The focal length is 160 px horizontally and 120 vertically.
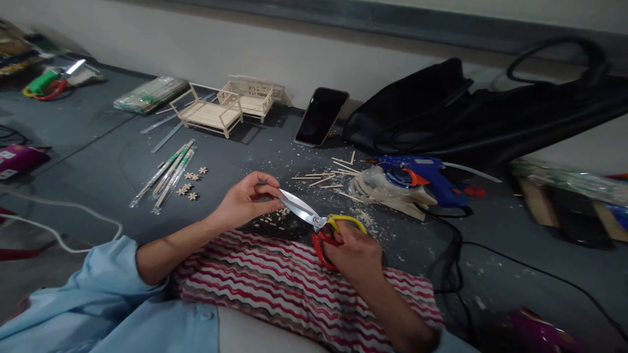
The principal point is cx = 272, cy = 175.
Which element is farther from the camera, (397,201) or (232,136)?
(232,136)

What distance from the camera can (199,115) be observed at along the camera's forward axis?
404 millimetres

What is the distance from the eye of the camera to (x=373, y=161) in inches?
9.51

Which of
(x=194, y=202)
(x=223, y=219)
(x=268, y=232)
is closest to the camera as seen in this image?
(x=223, y=219)

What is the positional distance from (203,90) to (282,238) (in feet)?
2.295

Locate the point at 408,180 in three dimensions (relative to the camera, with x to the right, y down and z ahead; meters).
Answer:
(0.219, 0.010, 0.249)

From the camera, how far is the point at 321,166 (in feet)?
1.267

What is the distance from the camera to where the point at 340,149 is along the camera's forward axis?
0.420m

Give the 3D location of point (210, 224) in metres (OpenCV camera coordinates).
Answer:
(-0.087, 0.092, 0.221)

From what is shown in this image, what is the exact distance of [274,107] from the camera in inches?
19.43

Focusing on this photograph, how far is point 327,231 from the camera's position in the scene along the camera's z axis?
0.277 meters

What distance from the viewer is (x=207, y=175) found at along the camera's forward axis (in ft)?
1.188

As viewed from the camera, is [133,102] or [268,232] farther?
[133,102]

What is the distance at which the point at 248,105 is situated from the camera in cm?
45.0

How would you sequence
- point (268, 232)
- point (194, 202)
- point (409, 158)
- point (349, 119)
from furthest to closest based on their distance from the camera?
point (349, 119) → point (194, 202) → point (268, 232) → point (409, 158)

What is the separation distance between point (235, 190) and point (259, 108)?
0.359 meters

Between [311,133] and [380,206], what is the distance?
0.272 m

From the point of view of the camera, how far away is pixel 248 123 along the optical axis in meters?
0.463

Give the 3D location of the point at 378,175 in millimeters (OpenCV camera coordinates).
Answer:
(178, 1, 259)

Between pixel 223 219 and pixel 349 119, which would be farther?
pixel 349 119

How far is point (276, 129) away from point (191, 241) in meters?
0.404

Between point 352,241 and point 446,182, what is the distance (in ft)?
0.568

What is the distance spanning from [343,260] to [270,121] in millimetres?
467
